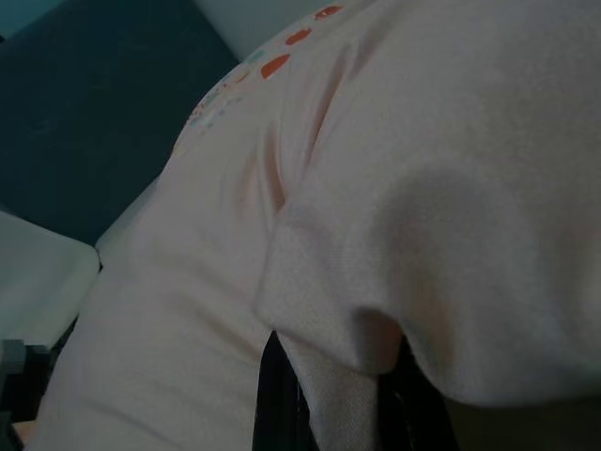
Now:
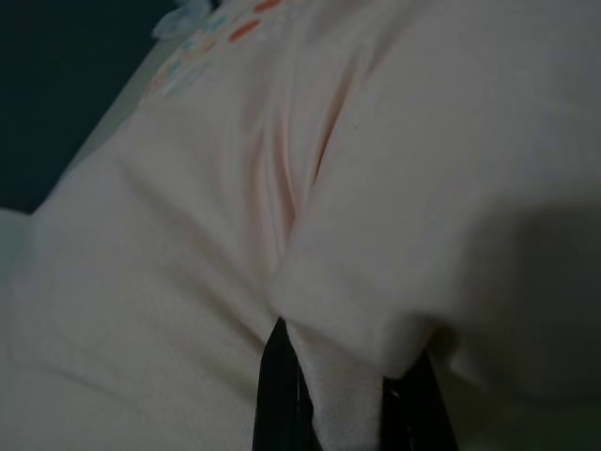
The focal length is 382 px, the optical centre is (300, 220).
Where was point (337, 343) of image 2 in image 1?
moved
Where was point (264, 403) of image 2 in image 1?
on the gripper
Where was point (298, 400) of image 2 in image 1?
on the gripper
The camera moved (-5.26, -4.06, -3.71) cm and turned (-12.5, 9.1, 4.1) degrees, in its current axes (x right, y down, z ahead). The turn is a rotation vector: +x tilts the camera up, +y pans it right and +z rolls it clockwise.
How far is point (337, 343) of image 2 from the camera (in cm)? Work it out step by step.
In image 1: it moved, so can't triangulate
Depth ≈ 6.8 cm
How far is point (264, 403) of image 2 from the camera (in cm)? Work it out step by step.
In image 1: it moves with the camera, so can't triangulate
Depth ≈ 6.7 cm
